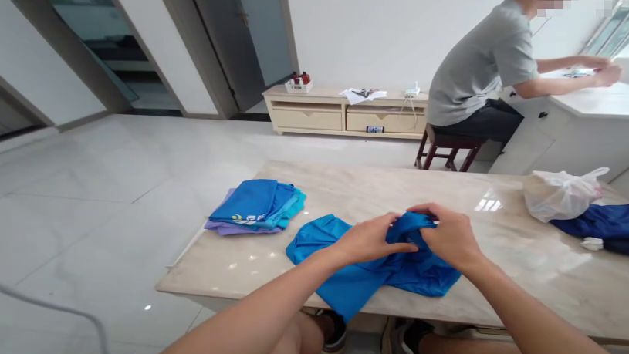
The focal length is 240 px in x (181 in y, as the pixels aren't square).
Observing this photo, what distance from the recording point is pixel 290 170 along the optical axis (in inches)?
39.44

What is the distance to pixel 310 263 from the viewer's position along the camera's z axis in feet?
0.995

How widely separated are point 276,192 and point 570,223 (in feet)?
2.850

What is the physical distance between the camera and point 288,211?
72.0 centimetres

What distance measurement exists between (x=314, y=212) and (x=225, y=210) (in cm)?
24.5

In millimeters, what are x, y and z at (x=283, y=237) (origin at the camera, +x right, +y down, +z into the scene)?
(-85, 221, 652)

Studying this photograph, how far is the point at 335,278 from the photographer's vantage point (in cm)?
47.6

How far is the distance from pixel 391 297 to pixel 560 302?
1.238ft

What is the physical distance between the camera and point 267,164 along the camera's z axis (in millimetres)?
1097

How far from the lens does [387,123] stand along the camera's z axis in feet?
6.828

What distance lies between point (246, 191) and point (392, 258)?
0.497 m

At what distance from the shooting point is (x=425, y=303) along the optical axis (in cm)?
42.4

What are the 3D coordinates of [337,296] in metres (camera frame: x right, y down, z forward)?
(0.044, 0.330, 0.451)

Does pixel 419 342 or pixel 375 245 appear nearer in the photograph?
pixel 375 245

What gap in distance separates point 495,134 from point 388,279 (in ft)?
3.833

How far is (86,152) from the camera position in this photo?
2.328 m

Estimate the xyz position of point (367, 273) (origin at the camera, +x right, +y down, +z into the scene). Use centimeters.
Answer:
(11.4, 27.9, 47.7)

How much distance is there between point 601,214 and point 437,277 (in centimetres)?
56.8

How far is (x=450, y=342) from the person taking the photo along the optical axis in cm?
38.5
